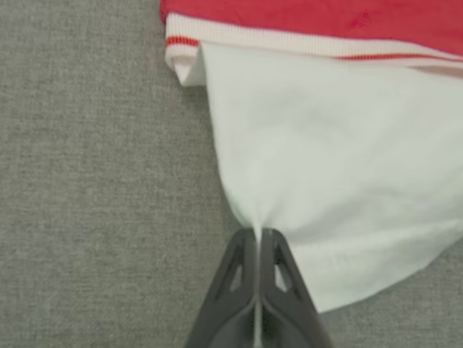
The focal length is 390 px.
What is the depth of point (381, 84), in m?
0.128
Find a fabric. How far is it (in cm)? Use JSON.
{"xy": [380, 157], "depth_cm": 11.9}
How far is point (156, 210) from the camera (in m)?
0.128
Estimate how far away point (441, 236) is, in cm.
12.8
